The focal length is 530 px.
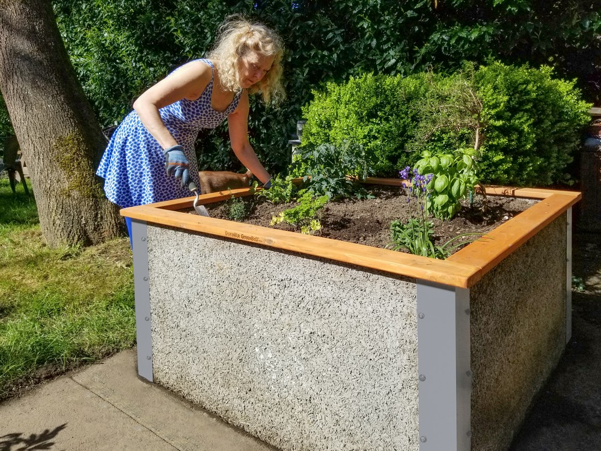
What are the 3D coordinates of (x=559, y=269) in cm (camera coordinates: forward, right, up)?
(288, 140, -24)

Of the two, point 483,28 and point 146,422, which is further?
point 483,28

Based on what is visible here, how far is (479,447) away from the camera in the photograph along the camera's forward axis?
2.01 m

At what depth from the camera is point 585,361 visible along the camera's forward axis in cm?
304

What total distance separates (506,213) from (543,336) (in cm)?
66

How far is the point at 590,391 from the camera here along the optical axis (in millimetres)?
2744

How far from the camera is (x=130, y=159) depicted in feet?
10.8

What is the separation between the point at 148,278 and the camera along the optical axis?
2.87 meters

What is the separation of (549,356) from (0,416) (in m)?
2.85

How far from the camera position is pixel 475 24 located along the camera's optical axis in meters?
4.43

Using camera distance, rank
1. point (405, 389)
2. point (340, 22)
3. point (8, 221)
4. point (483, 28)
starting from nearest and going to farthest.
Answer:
point (405, 389), point (483, 28), point (340, 22), point (8, 221)

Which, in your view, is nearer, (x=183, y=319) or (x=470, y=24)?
(x=183, y=319)

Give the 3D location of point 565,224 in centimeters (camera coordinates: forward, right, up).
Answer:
(297, 148, 1)

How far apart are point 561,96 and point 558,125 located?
0.92ft

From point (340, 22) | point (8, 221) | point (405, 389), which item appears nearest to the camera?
point (405, 389)

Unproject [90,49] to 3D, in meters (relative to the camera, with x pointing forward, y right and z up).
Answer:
(6.95, -2.74, 2.30)

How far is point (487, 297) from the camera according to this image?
2.00m

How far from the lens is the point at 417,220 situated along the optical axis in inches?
97.5

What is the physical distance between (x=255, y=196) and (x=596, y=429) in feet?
7.36

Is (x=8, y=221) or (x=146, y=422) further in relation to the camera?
(x=8, y=221)

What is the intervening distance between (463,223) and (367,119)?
1399mm

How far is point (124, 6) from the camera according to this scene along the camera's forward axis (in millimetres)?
6379

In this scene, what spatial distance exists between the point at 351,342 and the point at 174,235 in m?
1.11
